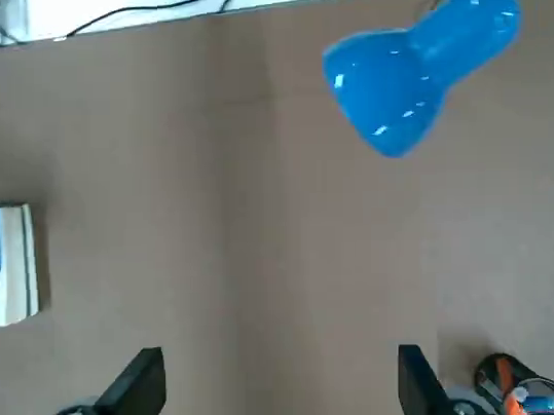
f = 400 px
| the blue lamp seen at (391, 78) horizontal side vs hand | right |
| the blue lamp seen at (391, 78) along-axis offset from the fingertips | 15 cm |
